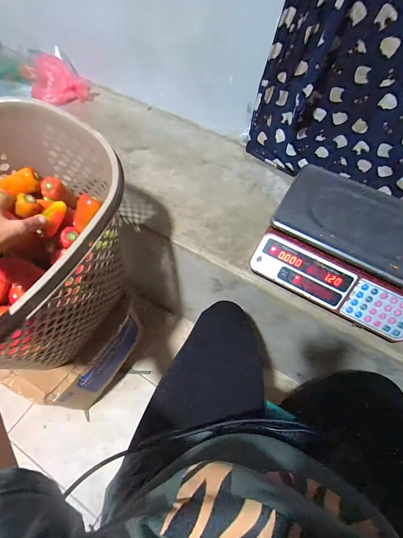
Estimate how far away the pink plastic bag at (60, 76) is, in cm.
87.0
